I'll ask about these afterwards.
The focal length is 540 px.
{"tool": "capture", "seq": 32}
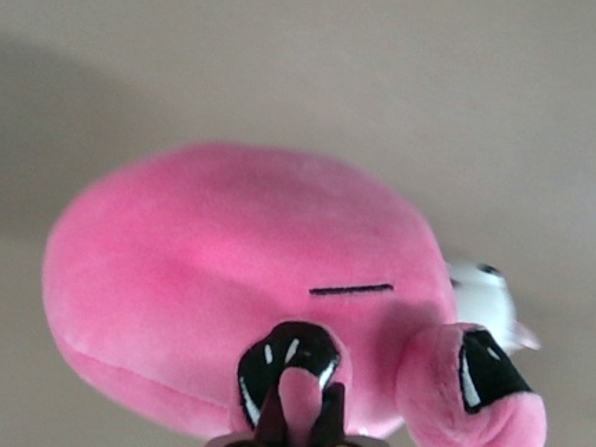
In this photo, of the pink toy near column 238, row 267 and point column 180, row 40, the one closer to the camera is the pink toy near column 238, row 267.
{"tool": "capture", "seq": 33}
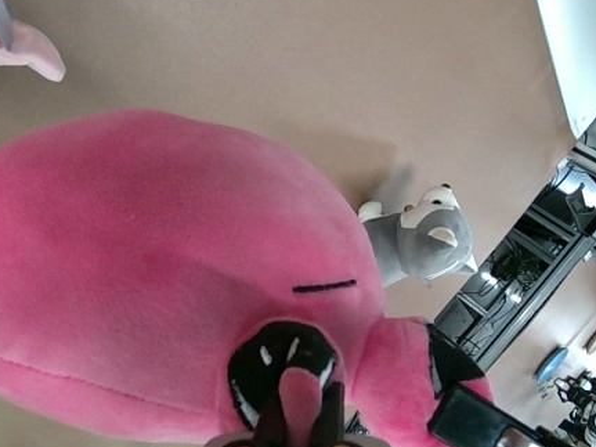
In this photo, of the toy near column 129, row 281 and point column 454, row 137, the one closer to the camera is the toy near column 129, row 281.
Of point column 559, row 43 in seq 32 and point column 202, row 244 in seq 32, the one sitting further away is point column 559, row 43 in seq 32.
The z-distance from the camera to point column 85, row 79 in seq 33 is 46.1 cm.
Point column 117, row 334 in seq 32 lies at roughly 19.7 cm from the camera.
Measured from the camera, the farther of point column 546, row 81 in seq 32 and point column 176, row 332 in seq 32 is point column 546, row 81 in seq 32.
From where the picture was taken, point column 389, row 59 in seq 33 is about 65.4 cm away.
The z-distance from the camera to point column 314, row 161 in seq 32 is 24.3 cm.
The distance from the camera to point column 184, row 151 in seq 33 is 20.3 cm.
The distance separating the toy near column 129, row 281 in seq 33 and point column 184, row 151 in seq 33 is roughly 5.2 cm.
